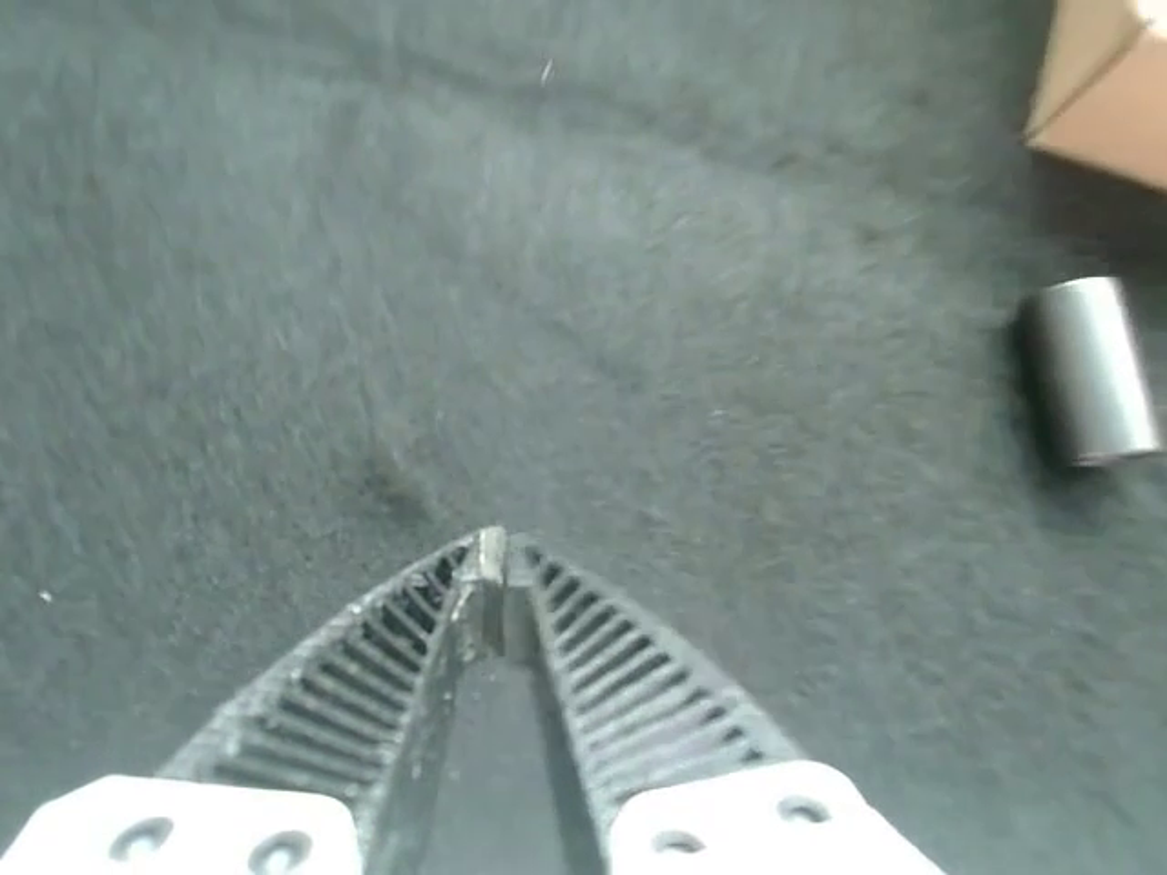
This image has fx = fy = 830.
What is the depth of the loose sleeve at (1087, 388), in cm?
15.5
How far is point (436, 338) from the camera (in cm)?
15.8
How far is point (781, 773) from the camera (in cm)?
7.9
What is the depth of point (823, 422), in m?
0.159
